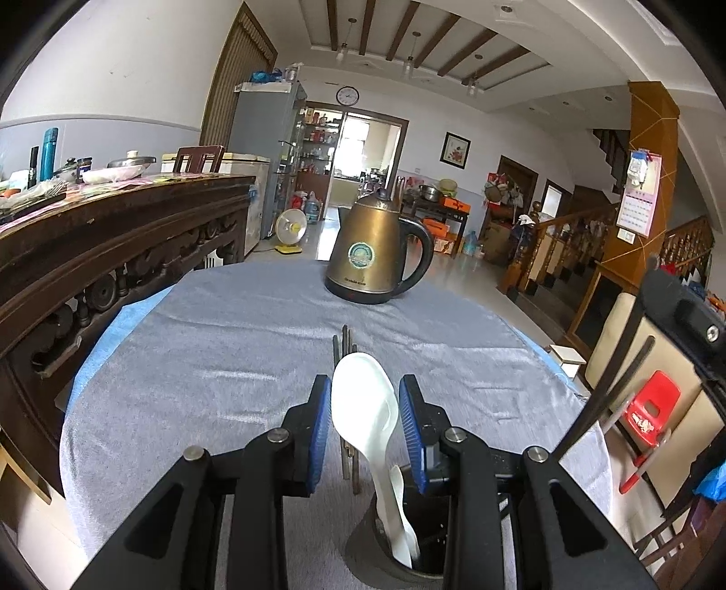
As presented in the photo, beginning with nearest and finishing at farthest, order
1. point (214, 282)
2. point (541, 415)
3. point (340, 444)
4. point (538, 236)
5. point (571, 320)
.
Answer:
point (340, 444) < point (541, 415) < point (214, 282) < point (571, 320) < point (538, 236)

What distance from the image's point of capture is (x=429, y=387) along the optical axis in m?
0.384

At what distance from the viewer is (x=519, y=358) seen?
1.691 ft

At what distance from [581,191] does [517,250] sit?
3.432m

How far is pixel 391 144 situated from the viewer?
4243 mm

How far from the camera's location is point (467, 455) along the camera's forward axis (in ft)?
0.218

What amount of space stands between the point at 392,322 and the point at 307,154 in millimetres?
4510

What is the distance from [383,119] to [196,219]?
14.658 feet

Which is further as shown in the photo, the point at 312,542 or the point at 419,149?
the point at 419,149

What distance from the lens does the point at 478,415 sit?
1.140 feet

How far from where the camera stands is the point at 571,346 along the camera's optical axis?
1.904m

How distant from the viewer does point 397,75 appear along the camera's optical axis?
3178 mm

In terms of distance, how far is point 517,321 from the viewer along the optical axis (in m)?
2.452

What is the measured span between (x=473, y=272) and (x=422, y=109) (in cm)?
291.3

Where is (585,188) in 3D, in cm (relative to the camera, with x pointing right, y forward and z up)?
(464.2, 398.2, 257.7)

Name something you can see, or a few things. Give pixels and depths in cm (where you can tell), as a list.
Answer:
- grey cloth (218,363): 32.7 cm
- white spoon (363,404)
- bronze kettle (375,254): 54.4 cm
- dark carved sideboard (114,254)
- dark holder (363,536)

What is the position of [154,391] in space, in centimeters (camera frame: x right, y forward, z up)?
(-24.4, 25.1, -9.4)

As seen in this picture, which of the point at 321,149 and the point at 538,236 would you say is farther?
the point at 321,149
